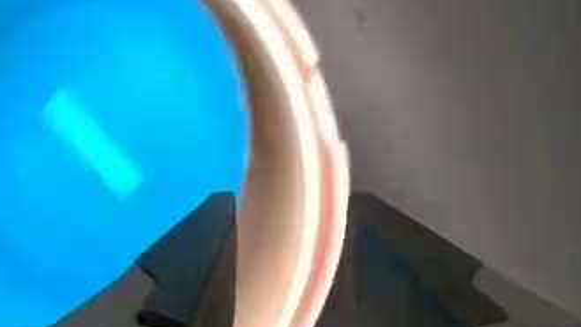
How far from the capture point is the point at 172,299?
0.212ft

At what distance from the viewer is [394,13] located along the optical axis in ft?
0.92

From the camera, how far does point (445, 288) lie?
0.07 meters

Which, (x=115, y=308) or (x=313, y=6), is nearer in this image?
(x=115, y=308)

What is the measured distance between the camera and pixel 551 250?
0.28 meters

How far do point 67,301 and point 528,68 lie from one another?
0.745 feet

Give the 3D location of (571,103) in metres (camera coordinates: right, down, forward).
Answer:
(0.129, -0.028, 0.279)

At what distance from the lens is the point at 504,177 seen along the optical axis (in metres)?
0.28

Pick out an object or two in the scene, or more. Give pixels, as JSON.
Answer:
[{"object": "blue bowl", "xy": [52, 136]}]

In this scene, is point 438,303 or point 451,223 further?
point 451,223

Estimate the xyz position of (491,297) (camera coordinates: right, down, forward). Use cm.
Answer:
(2.3, 1.5, 6.9)

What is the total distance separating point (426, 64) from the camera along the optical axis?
0.28 metres

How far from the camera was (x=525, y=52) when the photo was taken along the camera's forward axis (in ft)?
0.92

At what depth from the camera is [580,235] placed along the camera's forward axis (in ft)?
0.92

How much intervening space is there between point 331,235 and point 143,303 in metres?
0.11

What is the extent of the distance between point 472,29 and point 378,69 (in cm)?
4.8
